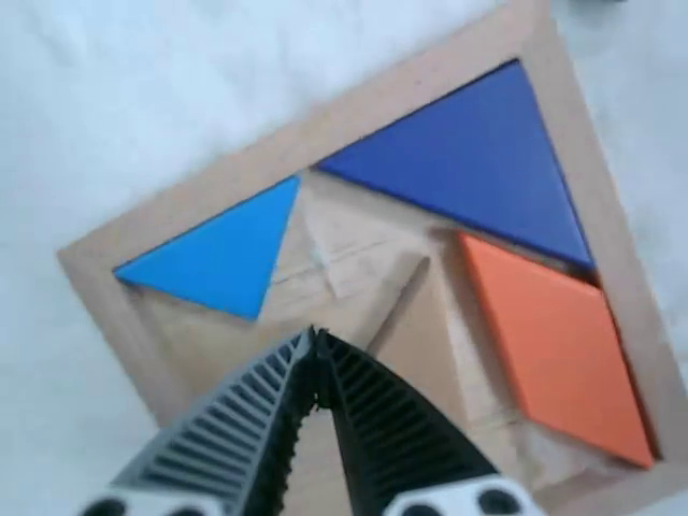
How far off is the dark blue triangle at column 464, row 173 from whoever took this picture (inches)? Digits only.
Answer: 4.2
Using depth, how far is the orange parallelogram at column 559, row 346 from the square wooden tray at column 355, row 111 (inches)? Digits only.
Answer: 2.8
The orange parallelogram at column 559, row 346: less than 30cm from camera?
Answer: yes
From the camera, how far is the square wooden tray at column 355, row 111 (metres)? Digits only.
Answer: 0.106
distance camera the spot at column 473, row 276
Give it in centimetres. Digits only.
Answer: 11.3
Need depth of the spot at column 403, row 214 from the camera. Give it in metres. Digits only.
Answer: 0.116
